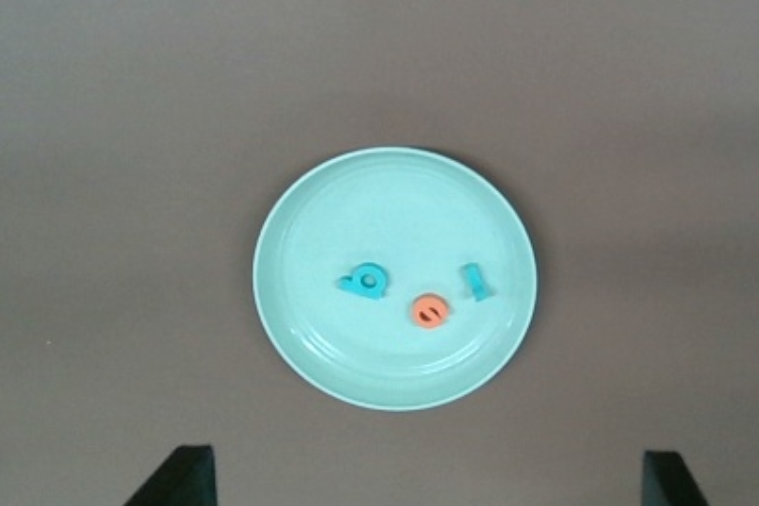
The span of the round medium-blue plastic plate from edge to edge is 19.6 centimeters.
